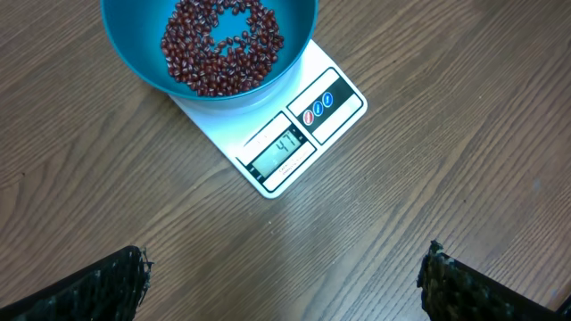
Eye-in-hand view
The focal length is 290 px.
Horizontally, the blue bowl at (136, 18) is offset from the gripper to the left.
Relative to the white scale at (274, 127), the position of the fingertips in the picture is lower.
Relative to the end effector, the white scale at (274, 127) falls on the left.
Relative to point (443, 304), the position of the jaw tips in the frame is higher.
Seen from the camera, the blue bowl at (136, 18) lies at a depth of 25 centimeters.
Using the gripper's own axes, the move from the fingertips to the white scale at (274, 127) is 1 centimeter left, 3 centimeters down and 21 centimeters forward.
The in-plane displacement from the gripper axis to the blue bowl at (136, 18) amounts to 13 centimeters left and 7 centimeters up.
